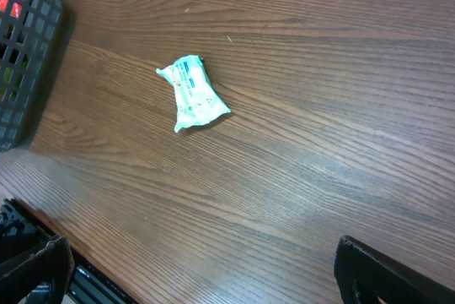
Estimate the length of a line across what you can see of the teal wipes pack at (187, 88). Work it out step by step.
Physical size ~ 10.6 cm
Endpoints: (175, 62), (204, 124)
Size in pixels = sqrt((204 - 175)**2 + (124 - 62)**2) = 68 px
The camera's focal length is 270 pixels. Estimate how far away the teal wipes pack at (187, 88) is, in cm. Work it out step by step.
Depth = focal length * physical size / size in pixels = 270 * 10.6 / 68 = 42.1 cm
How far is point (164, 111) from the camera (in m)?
0.460
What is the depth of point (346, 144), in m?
0.340
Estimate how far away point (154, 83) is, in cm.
47.6
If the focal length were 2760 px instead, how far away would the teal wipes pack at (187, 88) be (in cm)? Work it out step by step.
Depth = focal length * physical size / size in pixels = 2760 * 10.6 / 68 = 430.2 cm
